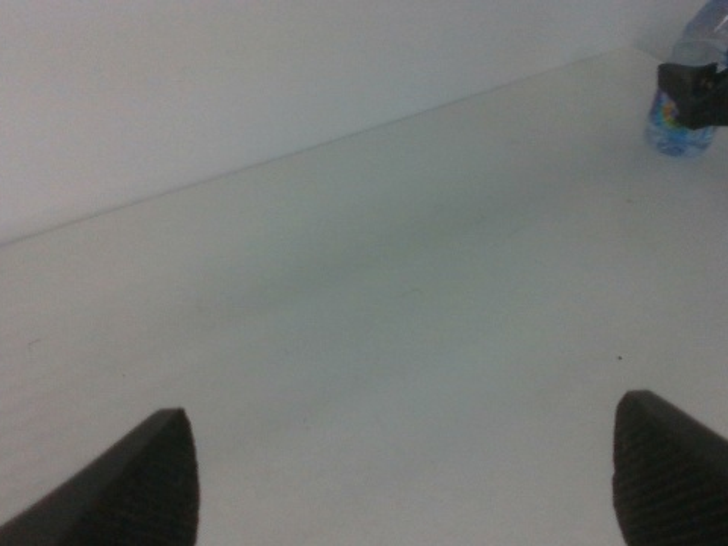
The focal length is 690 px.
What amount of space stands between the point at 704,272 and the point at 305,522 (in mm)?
385

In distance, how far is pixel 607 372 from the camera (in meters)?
0.495

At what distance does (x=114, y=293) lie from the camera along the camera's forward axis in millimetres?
572

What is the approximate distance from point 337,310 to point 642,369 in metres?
0.236

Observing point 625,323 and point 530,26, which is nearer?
point 625,323

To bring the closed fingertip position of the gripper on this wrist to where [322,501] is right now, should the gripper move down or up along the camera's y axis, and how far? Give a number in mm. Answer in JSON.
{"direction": "down", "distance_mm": 111}

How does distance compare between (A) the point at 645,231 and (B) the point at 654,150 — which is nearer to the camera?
(A) the point at 645,231

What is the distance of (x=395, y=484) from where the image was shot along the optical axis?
1.427 ft

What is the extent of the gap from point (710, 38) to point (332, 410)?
1.478 ft

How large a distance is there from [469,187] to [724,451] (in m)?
0.597

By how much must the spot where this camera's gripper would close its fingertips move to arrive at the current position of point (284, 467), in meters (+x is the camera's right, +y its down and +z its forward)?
(-0.060, 0.095, 0.328)

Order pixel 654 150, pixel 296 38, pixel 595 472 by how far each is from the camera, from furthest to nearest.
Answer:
pixel 654 150
pixel 296 38
pixel 595 472

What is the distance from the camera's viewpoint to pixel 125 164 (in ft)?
1.966

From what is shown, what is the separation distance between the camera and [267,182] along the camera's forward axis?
27.02 inches

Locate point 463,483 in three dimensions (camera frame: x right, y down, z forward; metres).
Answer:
(0.063, 0.133, 0.434)

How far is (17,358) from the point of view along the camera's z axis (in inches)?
20.48

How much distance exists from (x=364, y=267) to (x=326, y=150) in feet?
0.609

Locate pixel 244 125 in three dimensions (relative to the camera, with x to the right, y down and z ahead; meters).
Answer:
(-0.108, -0.135, 0.630)

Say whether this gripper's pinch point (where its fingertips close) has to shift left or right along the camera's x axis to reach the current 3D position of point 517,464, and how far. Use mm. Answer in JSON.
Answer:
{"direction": "right", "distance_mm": 91}

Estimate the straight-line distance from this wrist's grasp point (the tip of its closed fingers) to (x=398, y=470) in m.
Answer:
0.338

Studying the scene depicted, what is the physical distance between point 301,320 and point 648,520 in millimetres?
453

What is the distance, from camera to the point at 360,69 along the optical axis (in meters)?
0.652

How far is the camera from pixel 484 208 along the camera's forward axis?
0.651 m

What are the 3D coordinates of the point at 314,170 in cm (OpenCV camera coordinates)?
(-5.0, -10.4, 70.2)

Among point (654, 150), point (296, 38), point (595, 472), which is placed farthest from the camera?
point (654, 150)

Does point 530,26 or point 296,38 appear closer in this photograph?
point 296,38

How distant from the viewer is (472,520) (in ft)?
1.362
